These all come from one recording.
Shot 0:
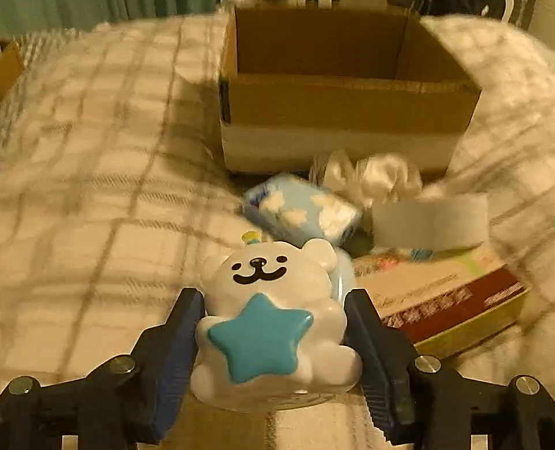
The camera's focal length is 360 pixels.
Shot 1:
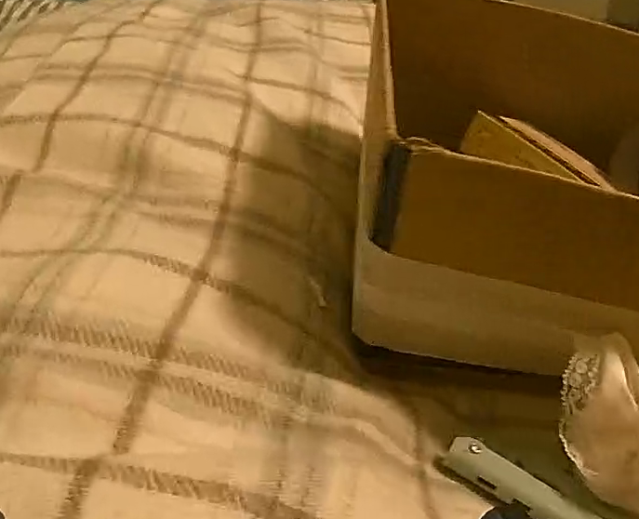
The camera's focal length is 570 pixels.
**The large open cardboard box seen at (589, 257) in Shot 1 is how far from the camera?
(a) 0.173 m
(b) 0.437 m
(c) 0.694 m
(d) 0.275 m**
a

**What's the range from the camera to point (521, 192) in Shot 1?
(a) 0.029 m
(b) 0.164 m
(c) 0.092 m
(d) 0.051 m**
b

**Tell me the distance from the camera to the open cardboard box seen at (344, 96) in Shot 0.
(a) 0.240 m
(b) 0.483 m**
a

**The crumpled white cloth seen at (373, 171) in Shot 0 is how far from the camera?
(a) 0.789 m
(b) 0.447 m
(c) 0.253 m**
c

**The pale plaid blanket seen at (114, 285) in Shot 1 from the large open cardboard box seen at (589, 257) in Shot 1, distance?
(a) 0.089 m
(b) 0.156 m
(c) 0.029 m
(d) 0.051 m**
b

